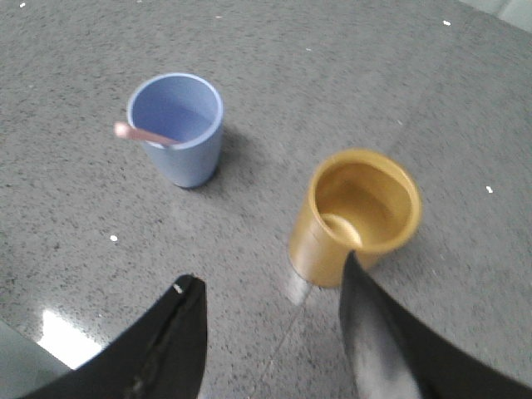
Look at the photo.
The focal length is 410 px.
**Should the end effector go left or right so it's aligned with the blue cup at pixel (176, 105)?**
Left.

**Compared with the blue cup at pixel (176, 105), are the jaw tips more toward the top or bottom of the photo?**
Bottom.

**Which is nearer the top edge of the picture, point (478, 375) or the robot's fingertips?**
The robot's fingertips.

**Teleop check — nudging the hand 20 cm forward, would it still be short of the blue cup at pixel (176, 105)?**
Yes.

